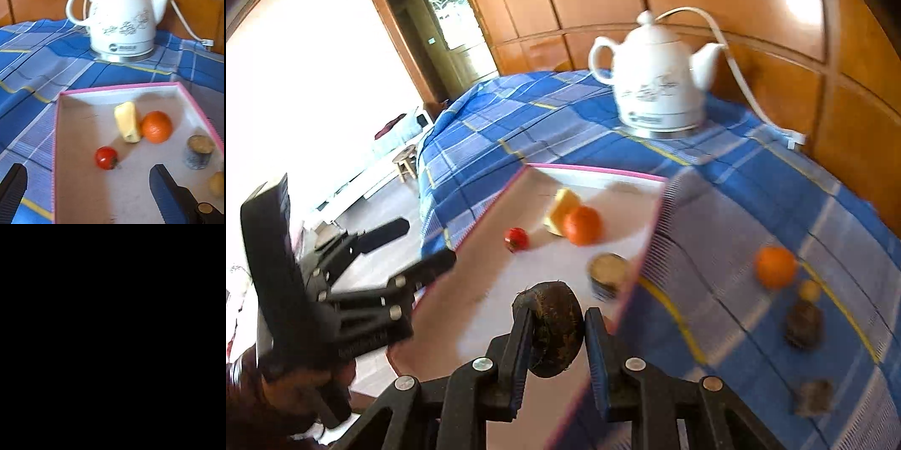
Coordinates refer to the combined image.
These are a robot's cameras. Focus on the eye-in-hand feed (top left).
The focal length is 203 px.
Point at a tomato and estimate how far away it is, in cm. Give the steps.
Position in the image: (106, 158)
Endpoints: (106, 146), (106, 170)
Apparent span = 170 - 146 = 24 px
Actual span: about 2.6 cm
Distance from the camera = focal length * actual span / apparent span = 203 * 2.6 / 24 = 22.0 cm
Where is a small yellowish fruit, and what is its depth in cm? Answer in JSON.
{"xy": [218, 184], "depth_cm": 16.8}
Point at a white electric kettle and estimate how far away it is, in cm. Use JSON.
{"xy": [122, 24], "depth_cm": 36.6}
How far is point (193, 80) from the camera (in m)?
0.349
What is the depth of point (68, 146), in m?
0.248
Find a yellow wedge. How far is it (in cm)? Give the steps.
Position in the image: (127, 121)
Endpoints: (123, 103), (131, 143)
Apparent span = sqrt((131 - 123)^2 + (143 - 103)^2) = 41 px
Actual span: about 5.1 cm
Distance from the camera = focal length * actual span / apparent span = 203 * 5.1 / 41 = 25.3 cm
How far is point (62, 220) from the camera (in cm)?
17.2
